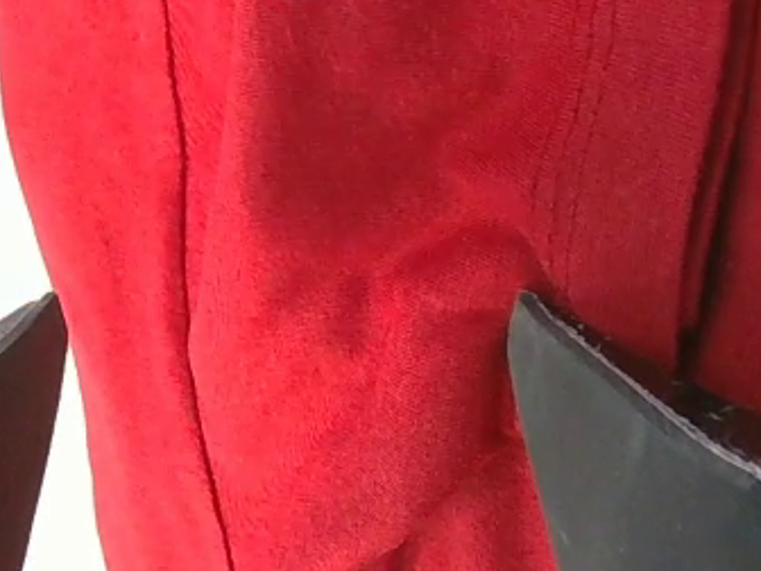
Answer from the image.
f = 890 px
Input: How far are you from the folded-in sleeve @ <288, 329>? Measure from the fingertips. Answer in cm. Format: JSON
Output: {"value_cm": 0.5}
